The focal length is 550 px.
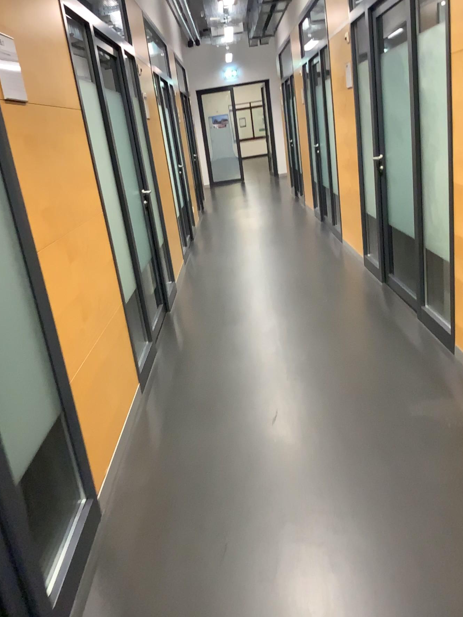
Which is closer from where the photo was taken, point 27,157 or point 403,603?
point 403,603

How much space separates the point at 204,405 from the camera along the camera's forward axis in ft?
9.90

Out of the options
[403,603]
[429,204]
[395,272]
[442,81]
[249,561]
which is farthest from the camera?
[395,272]

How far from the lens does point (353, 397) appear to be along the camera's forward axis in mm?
2887

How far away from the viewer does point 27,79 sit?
1995mm

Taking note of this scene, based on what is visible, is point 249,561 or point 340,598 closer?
point 340,598

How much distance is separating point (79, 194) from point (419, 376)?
199 cm

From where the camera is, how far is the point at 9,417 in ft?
5.12

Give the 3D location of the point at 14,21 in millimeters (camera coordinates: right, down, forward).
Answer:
(-776, -1027, 1981)

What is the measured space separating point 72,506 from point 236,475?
68 cm

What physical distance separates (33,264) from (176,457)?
3.87 ft

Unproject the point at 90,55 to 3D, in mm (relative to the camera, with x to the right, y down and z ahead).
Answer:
(-761, -1362, 2984)

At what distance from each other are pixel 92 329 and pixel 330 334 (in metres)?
1.85

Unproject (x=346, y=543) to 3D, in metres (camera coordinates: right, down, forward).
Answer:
(0.39, 0.80, 1.90)

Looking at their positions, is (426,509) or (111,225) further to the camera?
(111,225)

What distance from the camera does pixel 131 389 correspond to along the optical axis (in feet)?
10.0

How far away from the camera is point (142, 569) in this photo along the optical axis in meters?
1.91

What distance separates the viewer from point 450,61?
2.59 metres

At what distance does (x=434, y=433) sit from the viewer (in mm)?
2477

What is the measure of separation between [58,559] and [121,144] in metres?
2.46

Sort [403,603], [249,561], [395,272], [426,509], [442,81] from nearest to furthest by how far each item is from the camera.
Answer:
1. [403,603]
2. [249,561]
3. [426,509]
4. [442,81]
5. [395,272]

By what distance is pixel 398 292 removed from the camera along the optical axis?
4.36 meters

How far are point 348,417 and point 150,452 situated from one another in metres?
0.96
